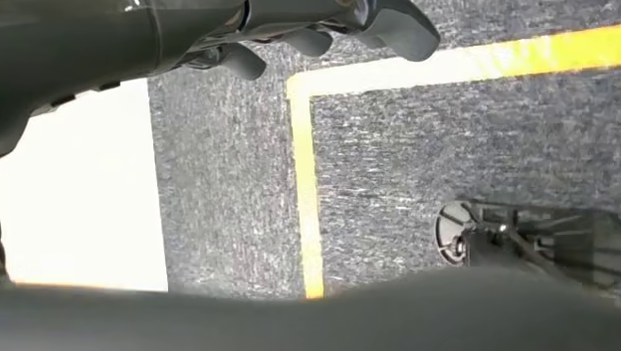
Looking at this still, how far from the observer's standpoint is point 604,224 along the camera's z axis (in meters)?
0.46

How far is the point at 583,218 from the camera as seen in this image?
0.47 meters

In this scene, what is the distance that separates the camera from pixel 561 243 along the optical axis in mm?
483

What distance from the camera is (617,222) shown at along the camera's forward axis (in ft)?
1.48

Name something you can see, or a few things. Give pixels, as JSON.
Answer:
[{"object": "floor", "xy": [529, 131]}]
